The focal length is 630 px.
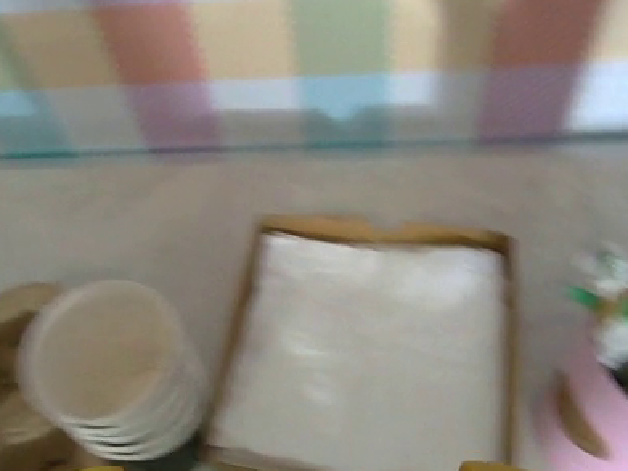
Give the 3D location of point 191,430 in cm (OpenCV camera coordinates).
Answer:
(-8.1, 12.9, 41.0)

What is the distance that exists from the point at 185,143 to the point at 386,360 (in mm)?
340

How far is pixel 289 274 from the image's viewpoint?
0.53 m

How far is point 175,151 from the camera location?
69.7 cm

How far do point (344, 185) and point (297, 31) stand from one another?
0.499 feet

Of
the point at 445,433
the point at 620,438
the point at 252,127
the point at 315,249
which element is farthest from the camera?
the point at 252,127

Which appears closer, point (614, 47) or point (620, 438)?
point (620, 438)

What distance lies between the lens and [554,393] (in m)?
0.42

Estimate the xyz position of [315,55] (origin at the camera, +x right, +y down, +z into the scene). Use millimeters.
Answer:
(1, -165, 588)

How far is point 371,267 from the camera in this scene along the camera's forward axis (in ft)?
1.76

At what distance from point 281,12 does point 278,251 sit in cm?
20.7

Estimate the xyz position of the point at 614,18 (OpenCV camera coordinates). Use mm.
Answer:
(251, -182, 548)

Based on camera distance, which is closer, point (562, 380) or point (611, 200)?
point (562, 380)

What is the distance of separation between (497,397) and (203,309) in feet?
0.85

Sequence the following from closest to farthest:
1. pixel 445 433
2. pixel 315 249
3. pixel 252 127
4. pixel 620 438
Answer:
pixel 620 438
pixel 445 433
pixel 315 249
pixel 252 127

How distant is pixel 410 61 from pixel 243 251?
23.3cm

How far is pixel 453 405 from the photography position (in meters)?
0.47

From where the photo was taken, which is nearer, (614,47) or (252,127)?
(614,47)

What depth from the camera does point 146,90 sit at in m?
0.63

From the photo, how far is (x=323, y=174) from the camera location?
0.64m

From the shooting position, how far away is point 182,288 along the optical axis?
0.57 metres

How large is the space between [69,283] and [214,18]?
278 mm

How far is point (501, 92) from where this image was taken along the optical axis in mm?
617
